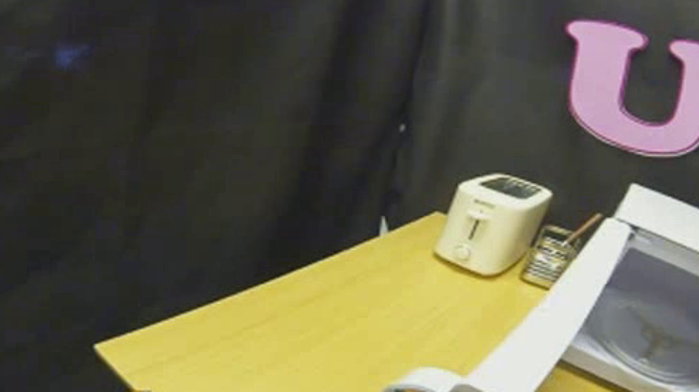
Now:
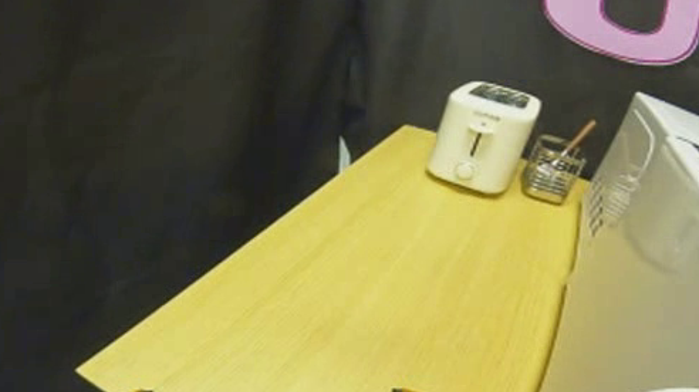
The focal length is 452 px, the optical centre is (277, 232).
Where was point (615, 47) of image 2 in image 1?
[630, 140]
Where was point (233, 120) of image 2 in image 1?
[276, 188]
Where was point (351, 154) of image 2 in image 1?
[387, 230]
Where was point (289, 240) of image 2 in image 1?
[293, 286]
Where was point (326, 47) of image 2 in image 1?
[372, 135]
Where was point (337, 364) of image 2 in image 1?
[293, 376]
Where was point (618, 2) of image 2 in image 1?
[636, 91]
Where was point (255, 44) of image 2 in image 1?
[301, 128]
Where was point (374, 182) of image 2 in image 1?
[385, 253]
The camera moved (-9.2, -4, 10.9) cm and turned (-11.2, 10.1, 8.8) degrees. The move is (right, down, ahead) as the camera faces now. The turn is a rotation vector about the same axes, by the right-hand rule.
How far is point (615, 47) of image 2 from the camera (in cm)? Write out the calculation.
In image 1: (630, 140)
Lens distortion: too large to triangulate
Depth by eye ≈ 51.9 cm
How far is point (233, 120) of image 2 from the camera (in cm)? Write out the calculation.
In image 1: (276, 188)
Lens distortion: too large to triangulate
Depth by eye ≈ 57.8 cm
